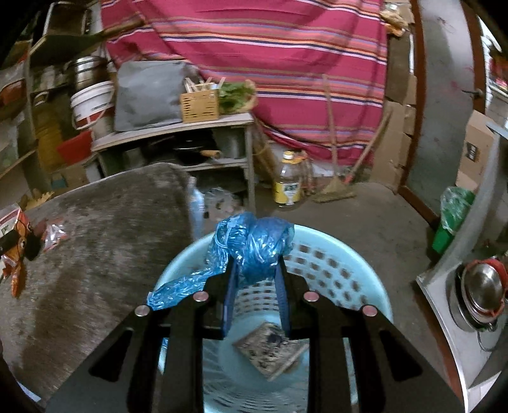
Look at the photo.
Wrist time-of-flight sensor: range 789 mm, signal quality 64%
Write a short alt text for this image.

A gripper holds a crumpled blue plastic bag over a light blue basket in a cluttered room.

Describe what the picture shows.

A black two-fingered gripper is holding a blue plastic bag above a perforated light blue basket, with cluttered shelves, a striped pink cloth and a broom in the background.

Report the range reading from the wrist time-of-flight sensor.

789 mm

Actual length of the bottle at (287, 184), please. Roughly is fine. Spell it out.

thirty-two centimetres

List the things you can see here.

A black gripper, a blue plastic bag, a light blue basket, a striped pink cloth, a broom, shelves, a bottle of yellow liquid, metal pots and a cardboard box.

